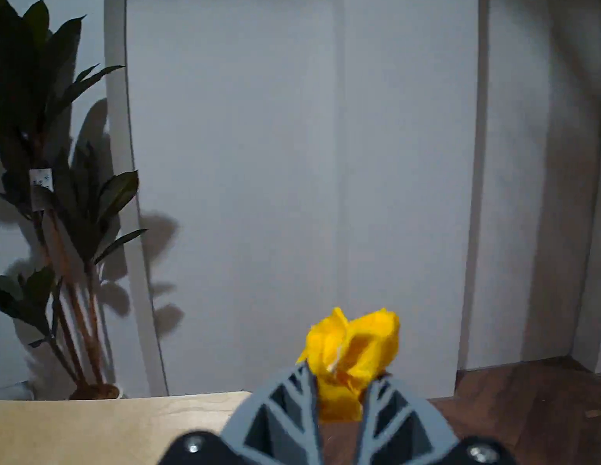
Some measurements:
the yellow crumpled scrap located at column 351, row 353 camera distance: 11.1 cm
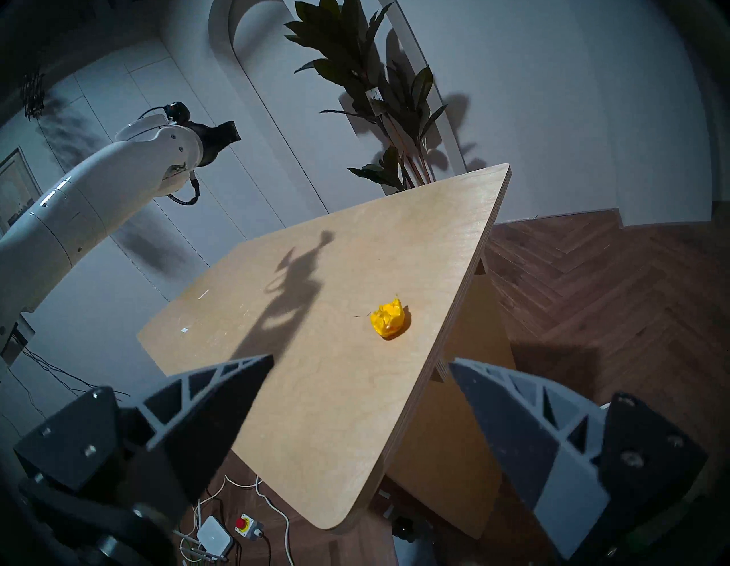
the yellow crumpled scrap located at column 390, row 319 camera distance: 27.4 cm
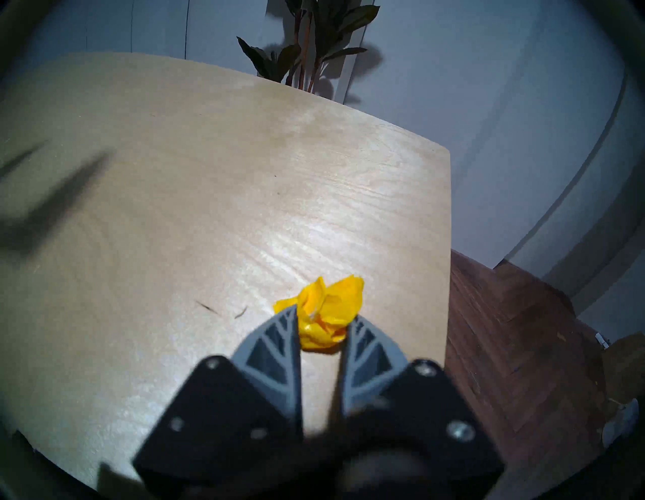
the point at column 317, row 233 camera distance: 16.4 cm
